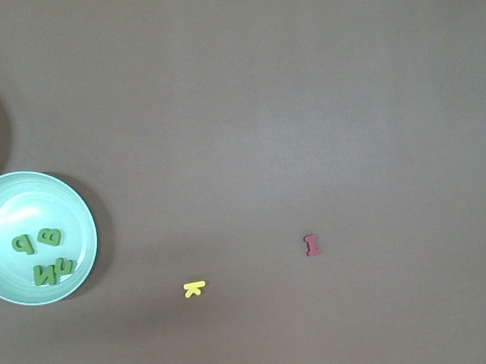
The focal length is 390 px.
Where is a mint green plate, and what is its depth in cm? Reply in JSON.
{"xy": [18, 207], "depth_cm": 58.2}
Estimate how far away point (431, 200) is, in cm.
61.0
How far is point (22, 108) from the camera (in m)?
0.57
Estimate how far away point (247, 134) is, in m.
0.59
